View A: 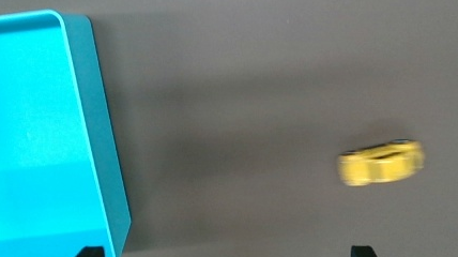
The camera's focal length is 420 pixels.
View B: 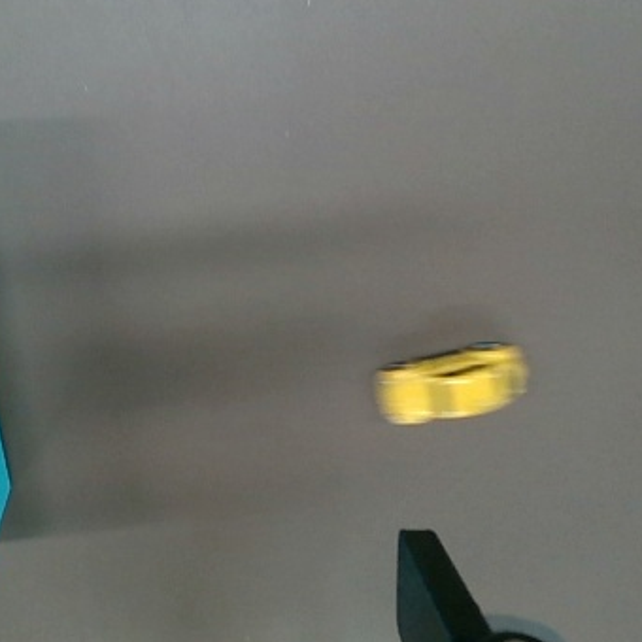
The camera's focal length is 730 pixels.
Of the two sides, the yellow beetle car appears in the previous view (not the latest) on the right.
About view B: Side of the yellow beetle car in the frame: right.
